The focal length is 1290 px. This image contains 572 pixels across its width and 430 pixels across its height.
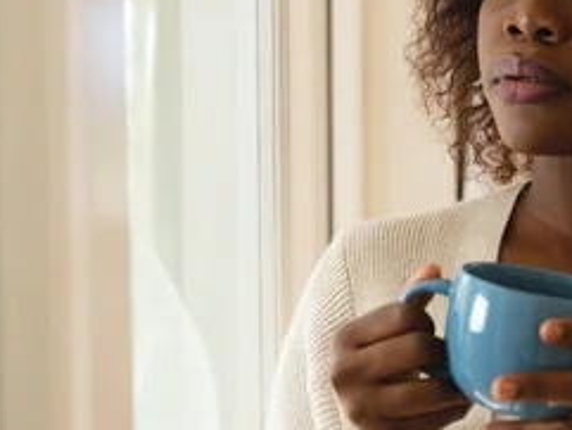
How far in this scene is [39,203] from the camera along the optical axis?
2.51 feet

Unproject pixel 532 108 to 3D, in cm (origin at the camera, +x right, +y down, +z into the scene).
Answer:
(17, -7, 88)

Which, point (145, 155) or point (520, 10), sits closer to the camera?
point (520, 10)

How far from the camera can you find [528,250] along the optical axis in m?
1.01

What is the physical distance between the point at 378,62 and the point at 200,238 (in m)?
0.66

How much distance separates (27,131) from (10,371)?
0.14m

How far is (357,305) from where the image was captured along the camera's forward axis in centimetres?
98

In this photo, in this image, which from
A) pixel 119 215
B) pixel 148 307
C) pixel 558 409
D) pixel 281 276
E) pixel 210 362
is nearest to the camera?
pixel 558 409

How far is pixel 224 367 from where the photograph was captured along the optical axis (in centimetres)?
152

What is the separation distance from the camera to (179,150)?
4.15 ft

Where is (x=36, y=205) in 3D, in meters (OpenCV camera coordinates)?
(-0.14, -0.01, 0.76)

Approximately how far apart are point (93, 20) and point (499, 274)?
0.29 meters

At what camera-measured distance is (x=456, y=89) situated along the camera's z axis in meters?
1.14

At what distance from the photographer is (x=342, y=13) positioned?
189cm

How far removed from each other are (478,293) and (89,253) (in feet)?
0.81

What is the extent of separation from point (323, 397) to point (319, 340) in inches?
1.8

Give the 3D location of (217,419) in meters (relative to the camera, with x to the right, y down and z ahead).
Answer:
(-0.07, 0.22, 1.44)

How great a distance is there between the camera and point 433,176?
1.91 m

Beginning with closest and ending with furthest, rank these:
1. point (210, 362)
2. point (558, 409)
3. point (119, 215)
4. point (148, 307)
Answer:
point (558, 409) → point (119, 215) → point (148, 307) → point (210, 362)

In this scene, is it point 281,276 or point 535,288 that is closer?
point 535,288

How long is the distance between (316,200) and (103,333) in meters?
1.07

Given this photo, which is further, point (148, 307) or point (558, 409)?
point (148, 307)

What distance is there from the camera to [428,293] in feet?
2.55
